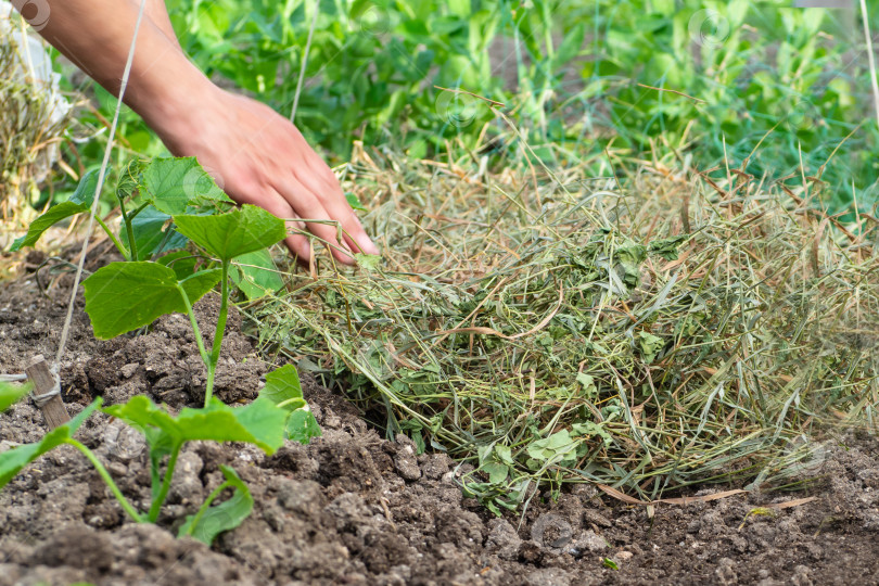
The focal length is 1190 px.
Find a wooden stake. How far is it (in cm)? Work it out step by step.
Pixel: (45, 387)
Edges: (34, 357), (59, 424)
Size in the image = √((59 - 34)² + (424 - 357)²) = 72 px
Physical size ≈ 5.0 cm
Depth = focal length × physical size / size in the image = 1190 × 5.0 / 72 = 82.6 cm
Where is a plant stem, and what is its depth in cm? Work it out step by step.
Pixel: (218, 331)
Edges: (206, 406), (228, 260)
Size in the image = √((228 - 206)² + (406 - 260)²) = 148 px
Physical size ≈ 9.9 cm
Depth = focal length × physical size / size in the image = 1190 × 9.9 / 148 = 79.6 cm
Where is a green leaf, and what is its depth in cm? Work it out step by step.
Pixel: (207, 423)
Edges: (105, 412), (283, 428)
Size in the image = √((283 - 105)² + (428 - 412)²) = 179 px
Physical size ≈ 10.2 cm
Depth = focal length × physical size / size in the image = 1190 × 10.2 / 179 = 67.8 cm
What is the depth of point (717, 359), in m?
0.949
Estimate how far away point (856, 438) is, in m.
0.944
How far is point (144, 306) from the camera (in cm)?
85.0
